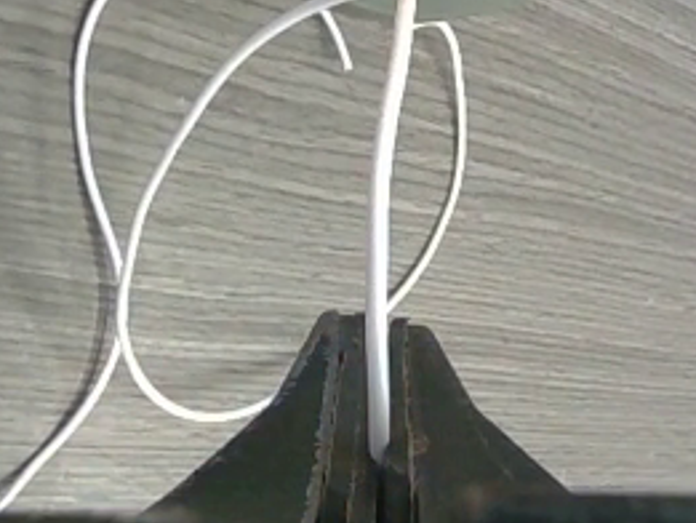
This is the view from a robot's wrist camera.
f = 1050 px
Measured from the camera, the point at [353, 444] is 96 mm away.
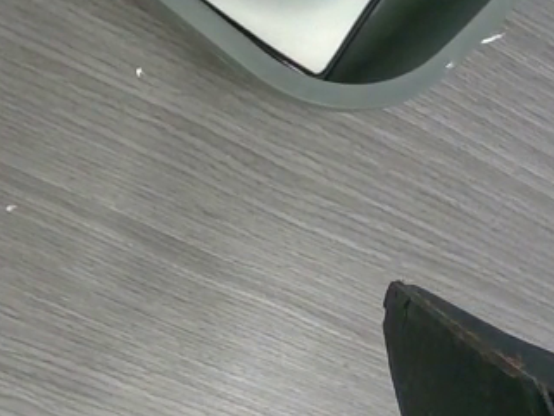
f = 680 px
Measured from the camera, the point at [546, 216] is 331 mm away.
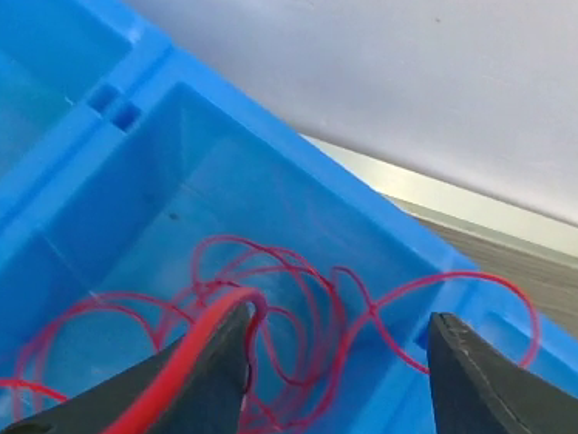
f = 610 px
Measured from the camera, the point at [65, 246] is 249 mm away.
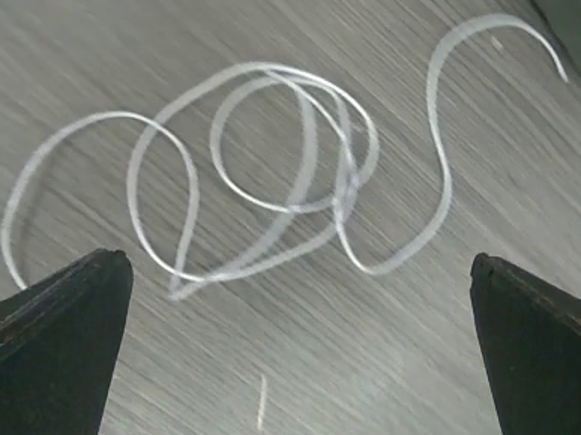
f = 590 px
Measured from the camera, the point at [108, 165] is 236 mm away.
